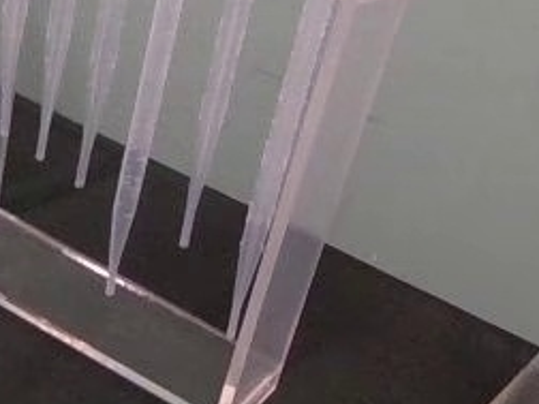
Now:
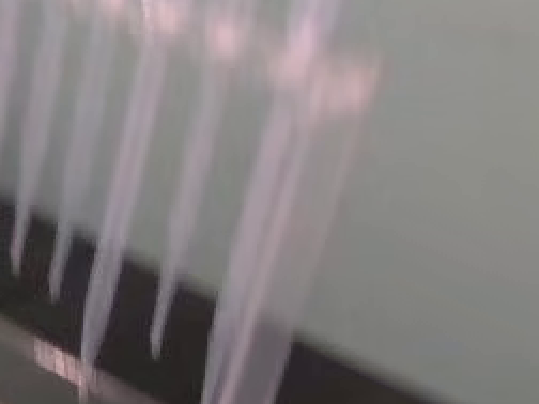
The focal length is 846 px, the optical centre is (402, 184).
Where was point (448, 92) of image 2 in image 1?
[481, 2]
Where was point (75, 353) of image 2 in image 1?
[102, 260]
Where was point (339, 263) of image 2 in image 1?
[365, 177]
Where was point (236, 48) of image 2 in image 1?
out of view
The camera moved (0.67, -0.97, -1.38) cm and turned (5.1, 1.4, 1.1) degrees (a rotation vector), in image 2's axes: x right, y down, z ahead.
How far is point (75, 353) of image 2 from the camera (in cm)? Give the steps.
Same point in image 1: (102, 260)
Lens distortion: small
Without the rotation = (102, 260) rotated by (-5.1, -1.4, -1.1) degrees = (77, 344)
Shift in y = 344 - 353 = -9 px, too small to triangulate
Estimated depth ~ 38.9 cm
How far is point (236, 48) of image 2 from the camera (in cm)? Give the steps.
Same point in image 1: out of view, so can't triangulate
Estimated depth ~ 27.1 cm
